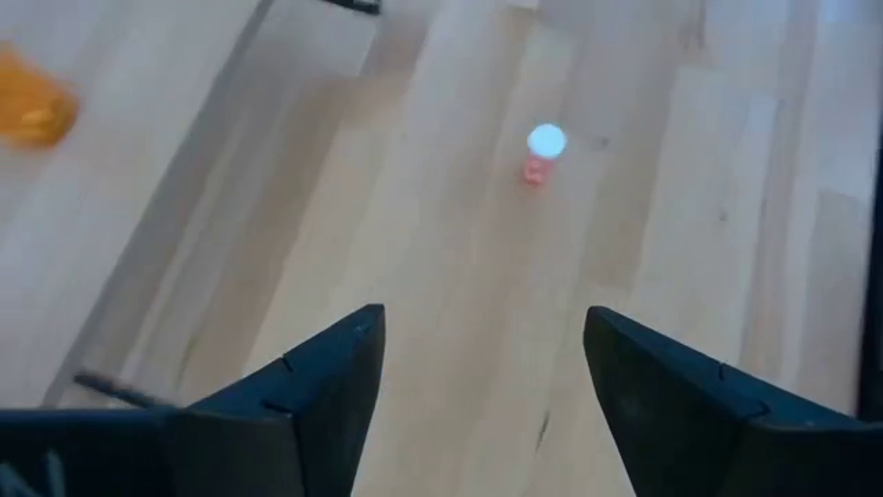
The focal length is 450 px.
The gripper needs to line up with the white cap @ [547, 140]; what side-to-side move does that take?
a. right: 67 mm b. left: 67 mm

a

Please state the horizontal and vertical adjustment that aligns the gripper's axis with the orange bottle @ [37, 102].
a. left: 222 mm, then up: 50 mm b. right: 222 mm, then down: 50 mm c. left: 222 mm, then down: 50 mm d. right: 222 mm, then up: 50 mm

a

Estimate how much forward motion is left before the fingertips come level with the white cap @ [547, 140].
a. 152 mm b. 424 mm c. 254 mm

c

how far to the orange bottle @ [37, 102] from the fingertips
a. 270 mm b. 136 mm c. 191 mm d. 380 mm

a

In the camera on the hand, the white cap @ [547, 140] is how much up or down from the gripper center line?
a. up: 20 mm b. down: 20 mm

a

